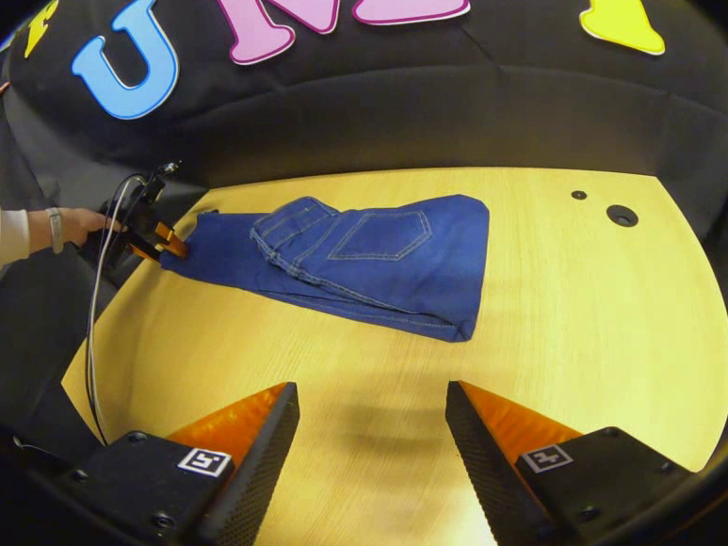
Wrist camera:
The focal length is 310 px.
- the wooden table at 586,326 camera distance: 269 mm
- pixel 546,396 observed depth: 237 mm
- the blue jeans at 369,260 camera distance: 377 mm
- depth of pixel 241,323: 409 mm
